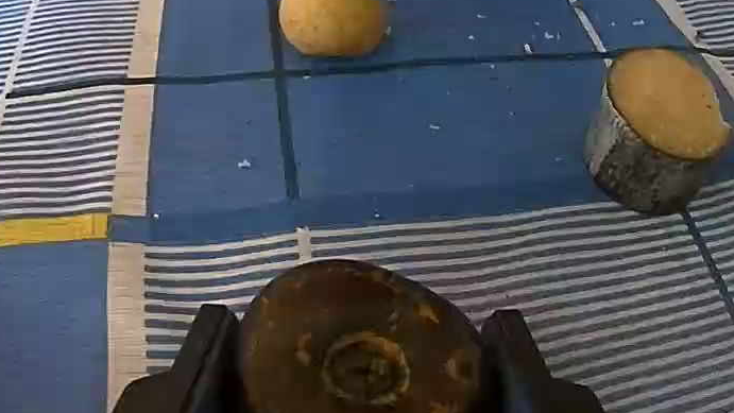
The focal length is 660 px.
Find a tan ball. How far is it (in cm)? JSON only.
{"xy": [331, 10], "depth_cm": 16.4}
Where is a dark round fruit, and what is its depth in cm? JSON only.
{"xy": [360, 382], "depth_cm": 9.5}
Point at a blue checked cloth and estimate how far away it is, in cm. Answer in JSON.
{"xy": [44, 10], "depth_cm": 18.5}
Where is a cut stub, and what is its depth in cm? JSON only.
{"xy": [658, 131], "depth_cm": 13.4}
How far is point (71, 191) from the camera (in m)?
0.142
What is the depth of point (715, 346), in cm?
12.2
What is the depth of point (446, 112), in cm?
16.5
